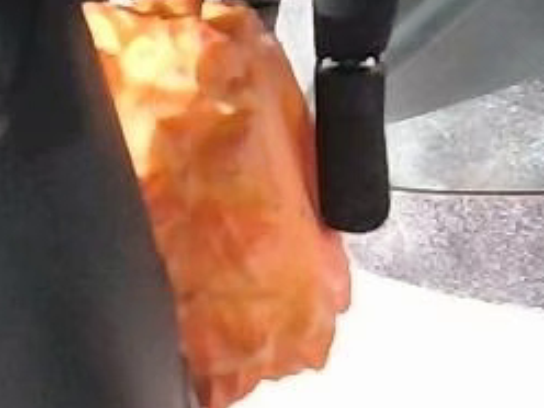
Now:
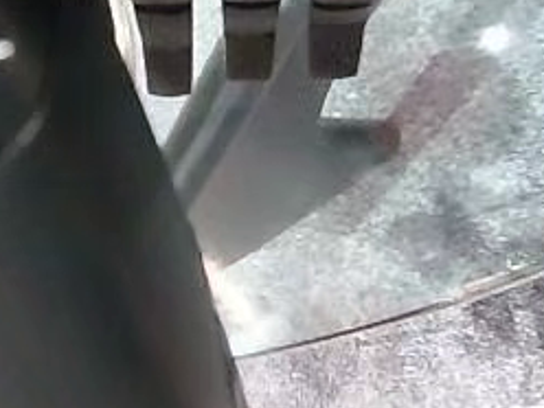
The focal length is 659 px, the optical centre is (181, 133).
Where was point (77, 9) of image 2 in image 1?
on the gripper
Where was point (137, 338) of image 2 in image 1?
on the gripper
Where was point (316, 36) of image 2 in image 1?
moved
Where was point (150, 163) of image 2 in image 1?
on the gripper
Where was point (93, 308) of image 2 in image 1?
on the gripper
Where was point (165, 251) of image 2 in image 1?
on the gripper
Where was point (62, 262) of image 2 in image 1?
on the gripper
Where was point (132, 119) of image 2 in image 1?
on the gripper
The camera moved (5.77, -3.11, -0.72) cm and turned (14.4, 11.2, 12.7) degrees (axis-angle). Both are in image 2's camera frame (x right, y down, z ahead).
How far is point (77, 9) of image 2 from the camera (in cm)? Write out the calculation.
Same point in image 1: it moves with the camera, so can't triangulate
Depth by eye ≈ 6.5 cm
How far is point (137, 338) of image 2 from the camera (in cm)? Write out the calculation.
Same point in image 1: it moves with the camera, so can't triangulate
Depth by eye ≈ 7.8 cm
